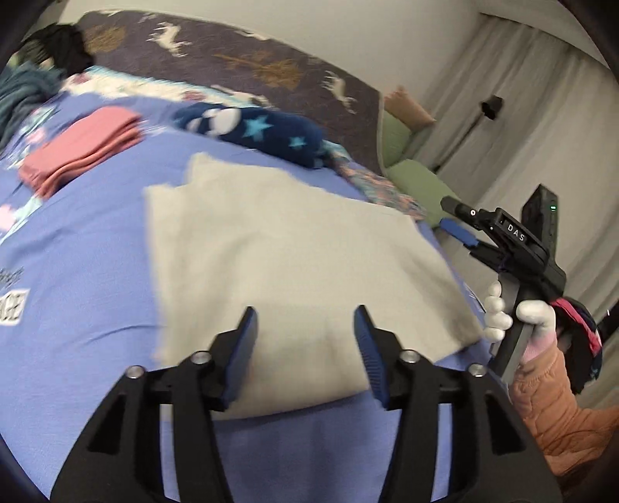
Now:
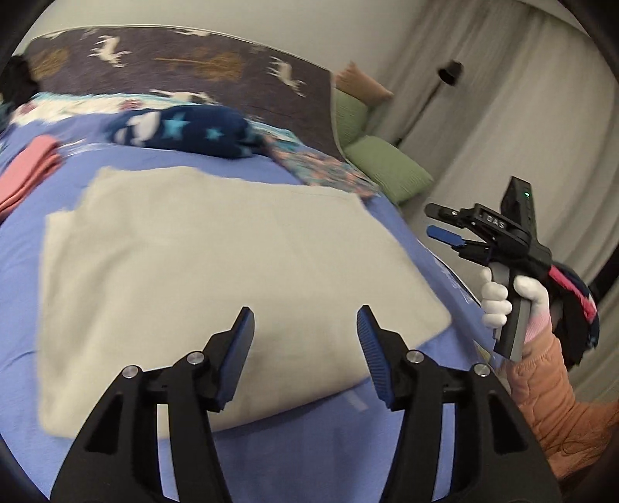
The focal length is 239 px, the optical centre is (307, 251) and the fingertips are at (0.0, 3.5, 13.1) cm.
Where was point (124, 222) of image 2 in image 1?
[236, 211]
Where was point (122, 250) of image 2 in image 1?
[242, 238]
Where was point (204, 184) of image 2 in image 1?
[297, 189]
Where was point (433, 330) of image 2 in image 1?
[453, 347]
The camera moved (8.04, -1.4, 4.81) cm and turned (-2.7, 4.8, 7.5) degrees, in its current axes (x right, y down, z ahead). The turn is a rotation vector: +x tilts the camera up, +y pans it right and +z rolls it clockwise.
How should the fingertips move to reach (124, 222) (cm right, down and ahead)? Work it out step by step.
In image 1: (236, 211)
Lens distortion: too large to triangulate
Depth by eye: about 18.0 cm
Right of the camera: about -17.7 cm
Down from the camera: about -2.8 cm
Offset = (right, down, depth) - fingertips = (-17.7, -2.8, 18.0) - (0.0, 3.5, 13.1) = (-17.7, -6.3, 4.9) cm
If I closed now, would that point be between the fingertips? no
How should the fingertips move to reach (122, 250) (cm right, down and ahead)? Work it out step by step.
In image 1: (242, 238)
Lens distortion: too large to triangulate
Depth by eye: about 16.0 cm
Right of the camera: about -15.9 cm
Down from the camera: about 0.0 cm
Offset = (right, down, depth) - fingertips = (-15.9, 0.0, 16.0) - (0.0, 3.5, 13.1) = (-15.9, -3.5, 2.9) cm
If I closed now, would that point be between the fingertips? no
